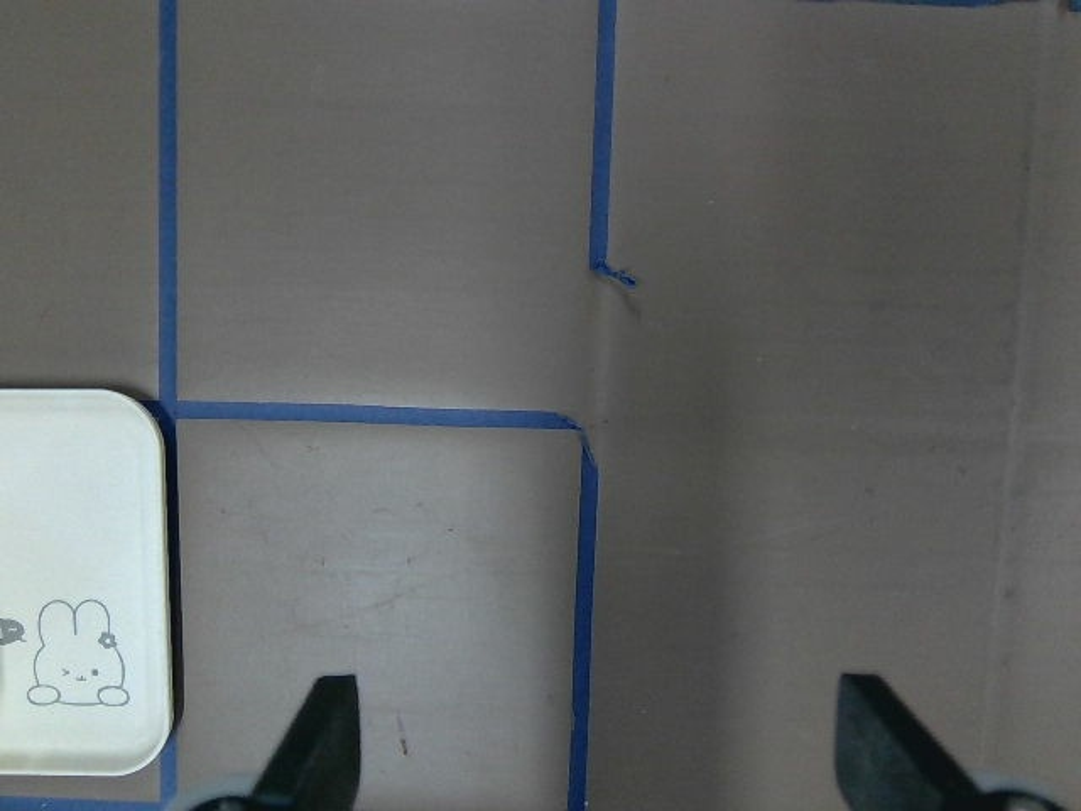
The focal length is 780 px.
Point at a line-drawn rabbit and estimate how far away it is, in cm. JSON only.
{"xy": [76, 663], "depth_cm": 45.2}
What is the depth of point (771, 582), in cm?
45.1
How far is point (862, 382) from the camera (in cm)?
44.3
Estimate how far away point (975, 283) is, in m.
0.439
